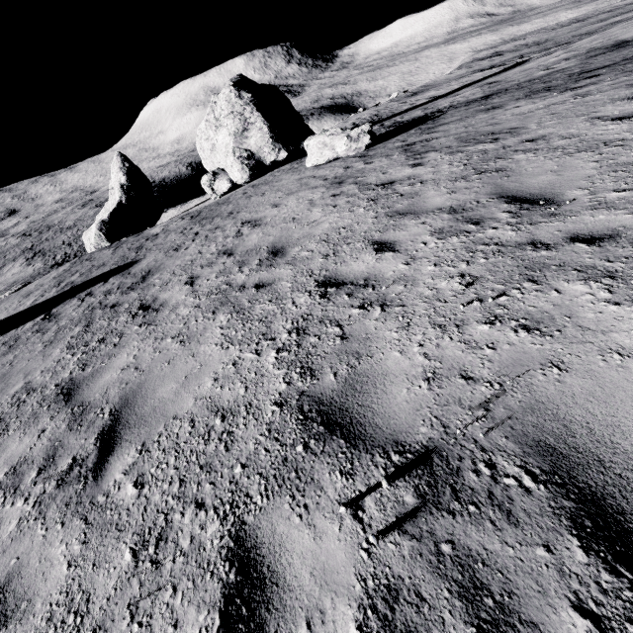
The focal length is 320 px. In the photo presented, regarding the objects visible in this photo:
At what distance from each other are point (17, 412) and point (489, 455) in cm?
598

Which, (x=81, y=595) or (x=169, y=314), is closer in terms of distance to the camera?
(x=81, y=595)

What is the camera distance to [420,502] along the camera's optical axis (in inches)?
72.5

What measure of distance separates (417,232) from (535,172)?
6.92 ft

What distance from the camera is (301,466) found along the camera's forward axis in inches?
90.0

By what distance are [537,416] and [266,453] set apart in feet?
6.24

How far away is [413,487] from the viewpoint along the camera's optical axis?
1.92 m

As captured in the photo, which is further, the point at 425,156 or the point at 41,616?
the point at 425,156

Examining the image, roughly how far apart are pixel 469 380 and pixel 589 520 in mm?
999

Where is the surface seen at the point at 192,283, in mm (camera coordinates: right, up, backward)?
(-2528, 675, -6445)

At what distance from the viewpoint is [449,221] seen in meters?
4.56

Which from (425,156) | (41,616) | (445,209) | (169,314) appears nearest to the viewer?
(41,616)

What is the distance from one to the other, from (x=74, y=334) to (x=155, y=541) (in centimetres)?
580

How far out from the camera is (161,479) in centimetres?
265

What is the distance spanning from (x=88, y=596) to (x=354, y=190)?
7.88 meters

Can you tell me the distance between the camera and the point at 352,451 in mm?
2242

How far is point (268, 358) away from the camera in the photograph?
346 cm

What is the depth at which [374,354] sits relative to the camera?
2.94m

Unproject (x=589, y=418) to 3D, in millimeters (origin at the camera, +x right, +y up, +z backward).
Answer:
(1623, -608, -1879)

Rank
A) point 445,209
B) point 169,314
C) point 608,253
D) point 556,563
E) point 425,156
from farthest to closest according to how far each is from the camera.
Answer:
point 425,156
point 169,314
point 445,209
point 608,253
point 556,563

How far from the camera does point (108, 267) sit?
10.7 meters

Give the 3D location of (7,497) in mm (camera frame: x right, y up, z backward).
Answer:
(-3082, -1800, -3156)

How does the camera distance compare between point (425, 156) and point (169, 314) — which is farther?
point (425, 156)
